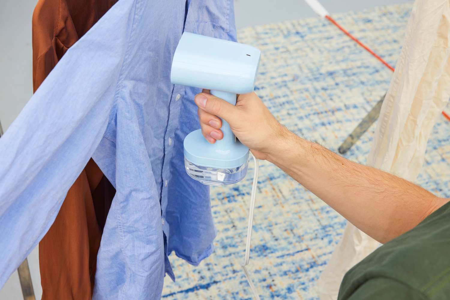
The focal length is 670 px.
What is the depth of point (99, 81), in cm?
88.7
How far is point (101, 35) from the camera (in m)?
0.87
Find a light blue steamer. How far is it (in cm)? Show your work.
Pixel: (224, 85)
Edges: (214, 37), (217, 185)
Size in the image = sqrt((217 - 214)^2 + (185 - 37)^2) = 148 px
Real size ≈ 22.0 cm
Depth = focal length * real size / size in the image = 670 * 22.0 / 148 = 99.6 cm
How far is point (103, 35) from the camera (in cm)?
87.4
